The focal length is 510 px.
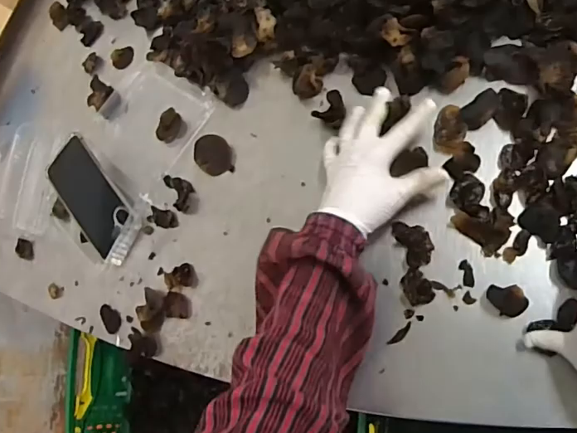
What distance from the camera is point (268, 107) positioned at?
23.71 inches

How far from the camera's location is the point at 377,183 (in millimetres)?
458

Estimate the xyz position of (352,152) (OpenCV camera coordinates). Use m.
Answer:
(0.062, -0.061, 0.485)

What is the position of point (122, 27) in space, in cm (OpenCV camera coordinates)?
(-30.2, -29.0, 79.4)

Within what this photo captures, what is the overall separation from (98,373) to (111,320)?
1.558 ft

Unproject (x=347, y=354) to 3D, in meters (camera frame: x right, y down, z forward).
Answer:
(0.047, 0.124, 0.451)

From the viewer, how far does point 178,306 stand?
57.6 centimetres

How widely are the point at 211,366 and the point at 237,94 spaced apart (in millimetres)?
321

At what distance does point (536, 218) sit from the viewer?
441 mm

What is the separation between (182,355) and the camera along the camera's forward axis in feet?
1.885

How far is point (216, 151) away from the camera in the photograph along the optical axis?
611mm

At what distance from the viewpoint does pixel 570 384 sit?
40.1 cm

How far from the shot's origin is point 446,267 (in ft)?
1.556

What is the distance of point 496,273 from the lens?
45.5 centimetres
